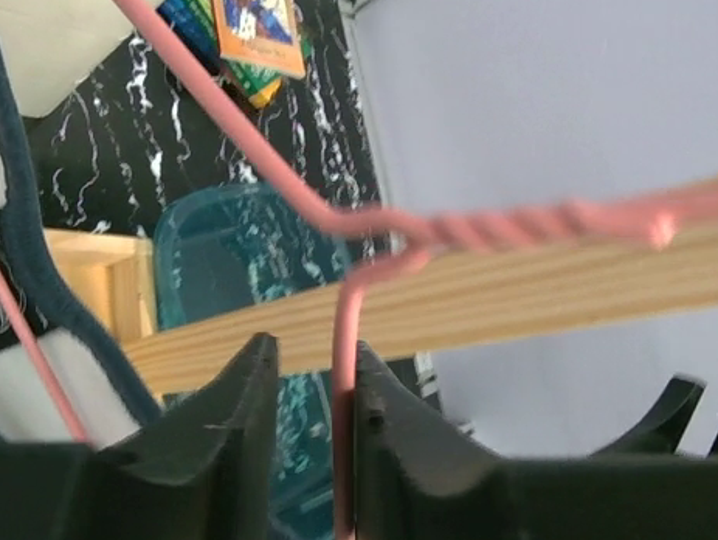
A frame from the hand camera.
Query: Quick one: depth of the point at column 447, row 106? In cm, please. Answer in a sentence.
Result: From the viewpoint of this photo, the point at column 447, row 106 is 95.0 cm away.
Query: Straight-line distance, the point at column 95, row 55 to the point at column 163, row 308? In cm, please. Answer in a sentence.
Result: The 3D distance between the point at column 95, row 55 and the point at column 163, row 308 comes to 21.5 cm.
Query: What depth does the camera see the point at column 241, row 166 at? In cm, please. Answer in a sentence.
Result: The z-distance from the camera to the point at column 241, row 166 is 72.5 cm.
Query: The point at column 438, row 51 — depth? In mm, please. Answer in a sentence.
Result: The z-distance from the camera to the point at column 438, row 51 is 953 mm.
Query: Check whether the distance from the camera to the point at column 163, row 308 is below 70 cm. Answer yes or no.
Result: yes
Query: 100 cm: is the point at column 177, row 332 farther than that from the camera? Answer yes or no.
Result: no
